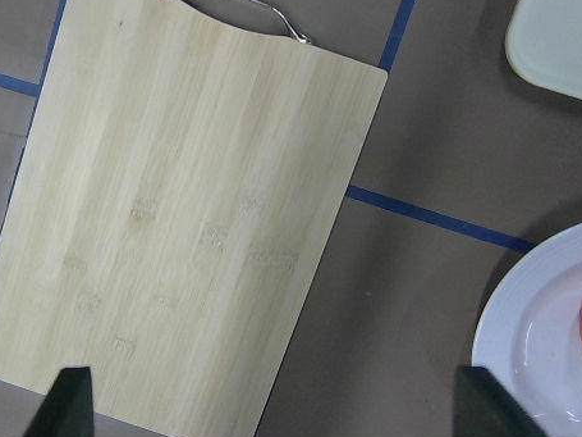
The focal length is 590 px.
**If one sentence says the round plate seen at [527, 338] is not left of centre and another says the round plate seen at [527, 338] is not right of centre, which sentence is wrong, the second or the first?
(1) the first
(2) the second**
2

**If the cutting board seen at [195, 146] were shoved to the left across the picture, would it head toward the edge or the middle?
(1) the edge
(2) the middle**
1

